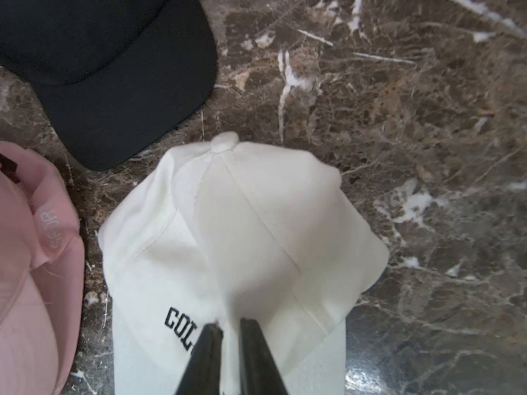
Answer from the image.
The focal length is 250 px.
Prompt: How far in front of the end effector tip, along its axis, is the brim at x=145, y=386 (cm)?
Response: Roughly 5.1 centimetres.

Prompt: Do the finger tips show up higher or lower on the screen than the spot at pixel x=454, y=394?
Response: The finger tips are higher in the shot.

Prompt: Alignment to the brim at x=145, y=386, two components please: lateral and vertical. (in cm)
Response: Adjust 6.8 centimetres to the left and 13.1 centimetres down.

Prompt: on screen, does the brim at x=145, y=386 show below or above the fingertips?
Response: In the photo, the brim at x=145, y=386 is below the fingertips.

